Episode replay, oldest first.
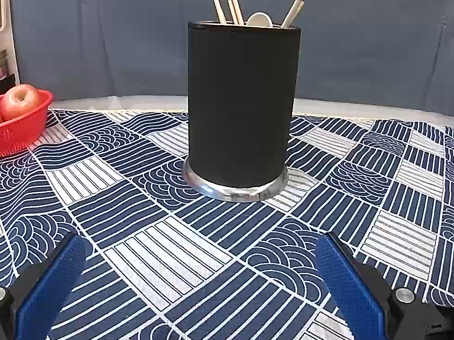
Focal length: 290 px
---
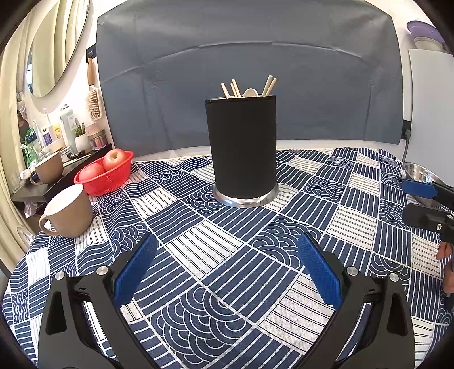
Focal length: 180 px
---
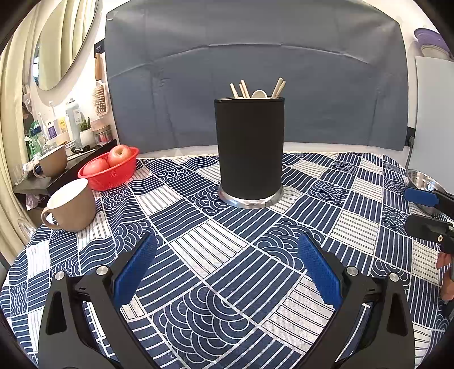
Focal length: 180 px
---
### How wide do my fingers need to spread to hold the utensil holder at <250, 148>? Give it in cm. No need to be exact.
10

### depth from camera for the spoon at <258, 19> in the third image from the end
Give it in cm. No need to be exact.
27

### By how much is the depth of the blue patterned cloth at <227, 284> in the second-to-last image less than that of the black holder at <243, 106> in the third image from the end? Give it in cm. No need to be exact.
8

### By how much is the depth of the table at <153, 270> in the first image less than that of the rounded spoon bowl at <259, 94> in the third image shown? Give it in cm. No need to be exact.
7

